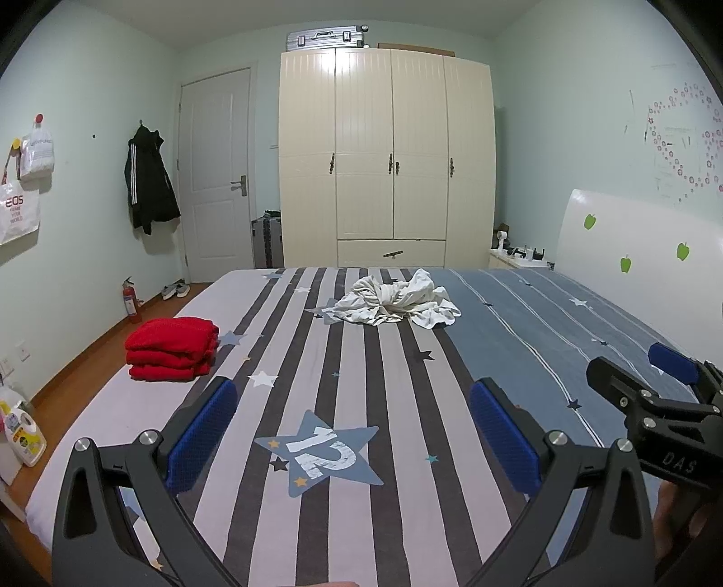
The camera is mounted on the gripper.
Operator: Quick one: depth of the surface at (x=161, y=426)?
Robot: Estimated at 15.7 in.
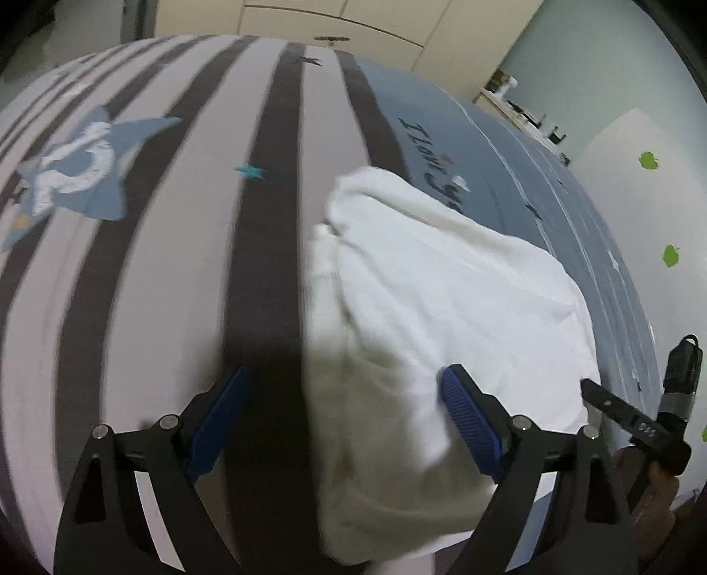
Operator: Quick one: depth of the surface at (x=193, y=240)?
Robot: Estimated at 5.0 in.
